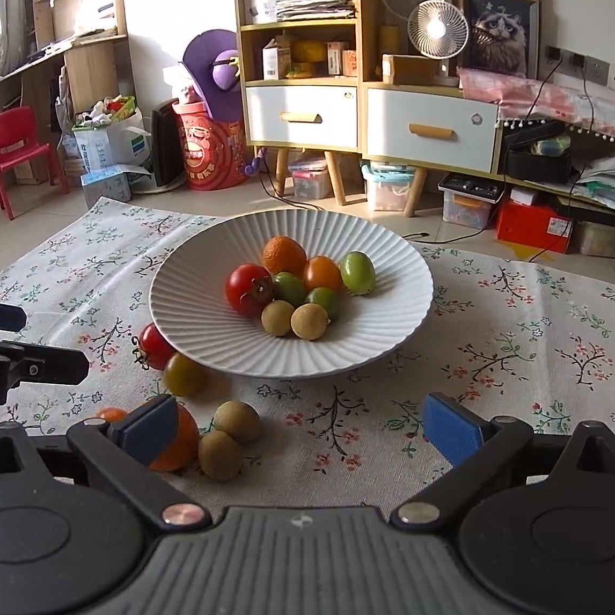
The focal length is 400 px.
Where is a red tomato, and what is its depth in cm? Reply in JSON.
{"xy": [248, 289], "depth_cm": 27.6}
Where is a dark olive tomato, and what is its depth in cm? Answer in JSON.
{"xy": [184, 375], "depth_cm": 24.5}
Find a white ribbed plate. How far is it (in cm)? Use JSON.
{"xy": [196, 316], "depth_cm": 27.8}
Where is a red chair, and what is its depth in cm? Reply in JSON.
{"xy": [16, 149], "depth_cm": 154.0}
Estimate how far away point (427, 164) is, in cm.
101.0
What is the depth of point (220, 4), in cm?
116.5
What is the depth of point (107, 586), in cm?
3.5
